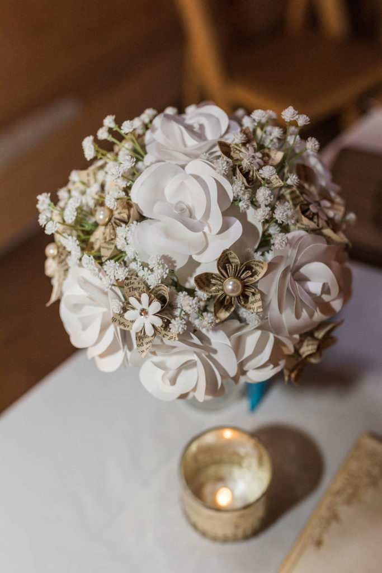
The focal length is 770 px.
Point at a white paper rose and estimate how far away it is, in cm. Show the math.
Location: (184, 212)
Edge pixels: (142, 173), (222, 249)
Size in the image = √((222 − 142)² + (249 − 173)²) = 110 px
Real size ≈ 7.7 cm
Distance from the camera = focal length × real size / size in the image = 770 × 7.7 / 110 = 53.9 cm
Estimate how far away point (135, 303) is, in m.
0.528
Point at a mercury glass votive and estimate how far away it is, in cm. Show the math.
Location: (224, 483)
Edge pixels: (224, 427), (225, 541)
Size in the image = √((225 − 224)² + (541 − 427)²) = 114 px
Real size ≈ 9.6 cm
Distance from the camera = focal length × real size / size in the image = 770 × 9.6 / 114 = 64.8 cm
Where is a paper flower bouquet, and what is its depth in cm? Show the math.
Location: (199, 248)
Edge pixels: (46, 248), (347, 251)
Size in the image = √((347 − 46)² + (251 − 248)²) = 301 px
Real size ≈ 21.7 cm
Distance from the camera = focal length × real size / size in the image = 770 × 21.7 / 301 = 55.5 cm
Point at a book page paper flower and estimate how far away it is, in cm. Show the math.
Location: (316, 206)
Edge pixels: (295, 169), (344, 243)
Size in the image = √((344 − 295)² + (243 − 169)²) = 89 px
Real size ≈ 6.8 cm
Distance from the camera = focal length × real size / size in the image = 770 × 6.8 / 89 = 58.8 cm
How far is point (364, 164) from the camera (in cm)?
94.5
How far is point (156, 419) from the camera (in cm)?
73.7
